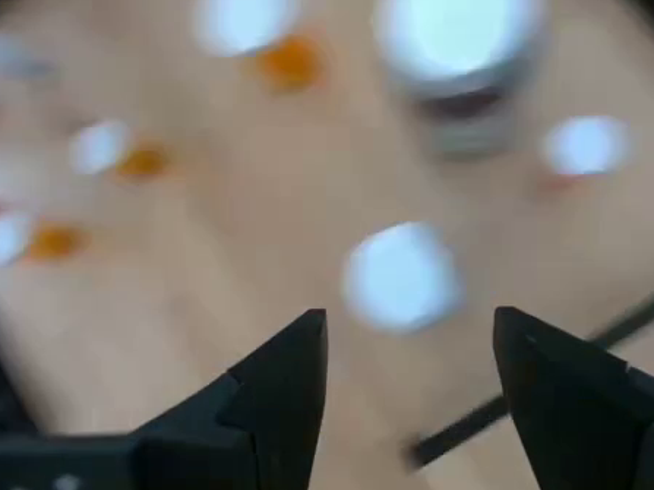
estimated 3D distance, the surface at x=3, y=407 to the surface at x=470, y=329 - 47.9 cm
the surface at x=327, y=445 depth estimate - 44.0 cm
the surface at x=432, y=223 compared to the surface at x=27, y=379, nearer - the surface at x=432, y=223
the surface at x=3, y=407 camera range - 51.8 cm
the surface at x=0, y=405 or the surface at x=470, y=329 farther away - the surface at x=0, y=405
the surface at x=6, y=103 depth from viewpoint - 60.0 cm
